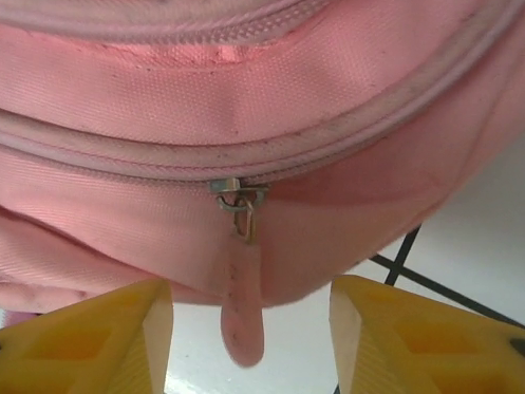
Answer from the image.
Shift the hand to face the bag seen at [214, 90]: how much over and up or down (millimetres)? 8 mm left / 41 mm up
Would the bag seen at [214, 90] remain out ahead of the end effector after it moves 50 mm forward? Reply YES or NO. NO
